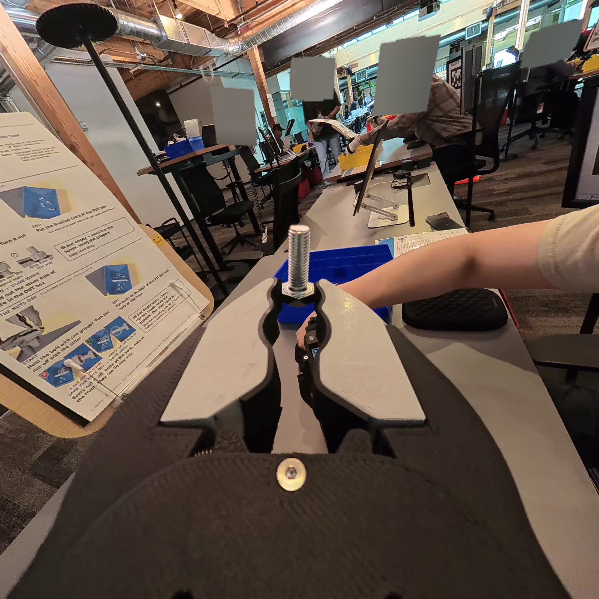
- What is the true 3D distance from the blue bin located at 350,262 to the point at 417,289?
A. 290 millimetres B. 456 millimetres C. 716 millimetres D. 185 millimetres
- A
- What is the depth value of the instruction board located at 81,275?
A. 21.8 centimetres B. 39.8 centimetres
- B
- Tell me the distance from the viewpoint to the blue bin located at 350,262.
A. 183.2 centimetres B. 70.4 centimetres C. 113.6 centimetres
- B
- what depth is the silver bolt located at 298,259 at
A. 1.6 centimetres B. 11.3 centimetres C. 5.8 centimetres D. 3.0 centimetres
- B
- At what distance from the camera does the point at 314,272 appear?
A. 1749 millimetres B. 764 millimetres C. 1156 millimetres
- B
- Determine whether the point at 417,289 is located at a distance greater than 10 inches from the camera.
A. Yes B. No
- A
